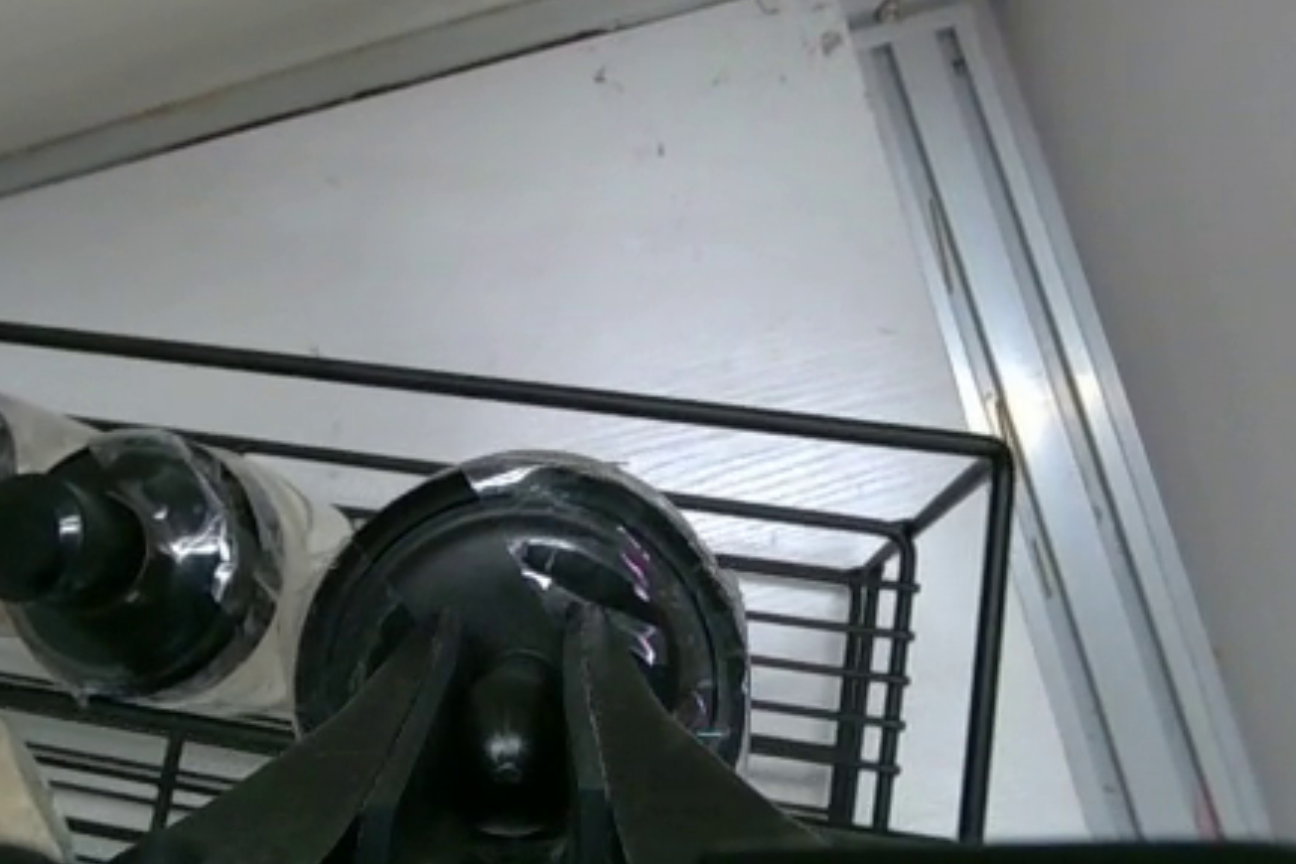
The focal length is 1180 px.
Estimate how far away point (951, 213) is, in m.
0.51
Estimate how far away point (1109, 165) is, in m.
0.49
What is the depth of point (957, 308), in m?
0.50
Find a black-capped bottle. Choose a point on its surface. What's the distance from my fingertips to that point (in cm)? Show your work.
Where the fingertips would meet: at (518, 631), depth ≈ 14.9 cm
Black-capped bottle: at (159, 561), depth ≈ 24.0 cm
Forward = object depth − fingertip depth = 24.0 − 14.9 = 9.1 cm
Right of the fingertips ≈ -7.7 cm
Down from the fingertips ≈ -0.2 cm
Total distance = √(forward² + right² + down²) = √(9.1² + (-7.7)² + (-0.2)²) = 11.9 cm
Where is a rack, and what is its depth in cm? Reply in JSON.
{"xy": [835, 627], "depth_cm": 46.6}
